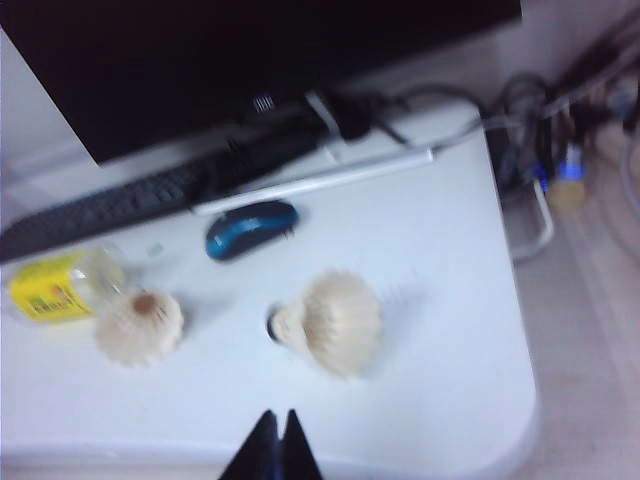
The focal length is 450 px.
Teleop here, how wide is the blue-and-black mouse @ (245,227) so I can set the jaws? Write numbers in words.
Answer: Four centimetres
